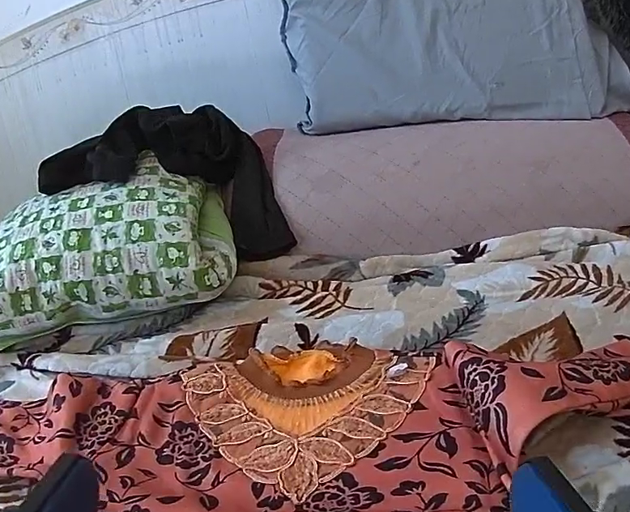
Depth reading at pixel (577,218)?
roughly 28.7 inches
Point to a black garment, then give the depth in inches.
(179,152), 31.2 inches
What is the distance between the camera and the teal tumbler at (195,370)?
not in view
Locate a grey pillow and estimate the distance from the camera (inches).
(442,31), 31.5 inches
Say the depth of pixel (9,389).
roughly 23.8 inches
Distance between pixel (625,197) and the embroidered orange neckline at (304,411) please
roughly 25.0 inches
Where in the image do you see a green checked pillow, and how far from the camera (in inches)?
(86,266), 25.5 inches
